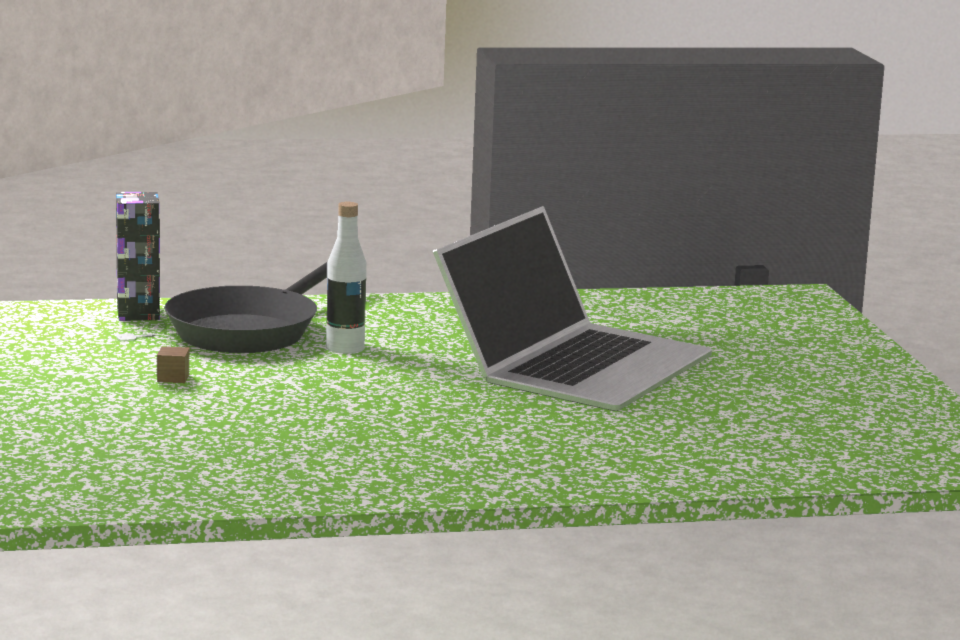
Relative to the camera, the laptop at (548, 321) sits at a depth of 360 cm.
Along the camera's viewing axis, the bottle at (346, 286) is 350 cm out.
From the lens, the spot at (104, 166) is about 771 cm away.
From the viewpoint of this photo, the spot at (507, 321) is 351 cm away.
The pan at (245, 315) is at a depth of 369 cm.
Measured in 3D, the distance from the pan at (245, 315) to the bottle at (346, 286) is 26 cm.
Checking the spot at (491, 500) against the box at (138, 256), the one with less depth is the spot at (491, 500).
